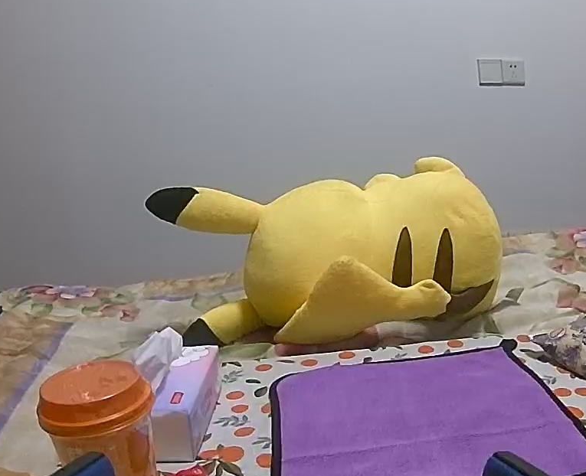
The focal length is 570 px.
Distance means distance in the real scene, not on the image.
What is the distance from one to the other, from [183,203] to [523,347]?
1.698 ft

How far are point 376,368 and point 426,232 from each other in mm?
243

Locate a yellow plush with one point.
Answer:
[367,255]

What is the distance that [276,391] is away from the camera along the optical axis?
0.63 m

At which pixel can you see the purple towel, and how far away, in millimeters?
[413,431], 519 millimeters

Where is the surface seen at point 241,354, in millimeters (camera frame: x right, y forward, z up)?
(-74, 810, -167)

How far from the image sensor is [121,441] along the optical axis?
1.138 feet

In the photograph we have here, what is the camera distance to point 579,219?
198.0cm

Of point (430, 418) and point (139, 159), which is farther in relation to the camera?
point (139, 159)

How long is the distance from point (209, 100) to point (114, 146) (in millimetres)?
358

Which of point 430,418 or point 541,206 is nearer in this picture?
point 430,418

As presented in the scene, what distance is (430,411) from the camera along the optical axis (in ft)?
1.81

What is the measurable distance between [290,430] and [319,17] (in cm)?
159.1

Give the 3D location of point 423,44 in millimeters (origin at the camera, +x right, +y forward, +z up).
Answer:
(439, 1848, 677)

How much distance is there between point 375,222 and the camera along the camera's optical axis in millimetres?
840

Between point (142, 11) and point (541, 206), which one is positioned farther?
point (541, 206)

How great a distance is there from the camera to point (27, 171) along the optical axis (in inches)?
74.04

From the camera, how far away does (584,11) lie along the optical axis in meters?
1.82

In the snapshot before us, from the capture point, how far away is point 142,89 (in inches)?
72.71
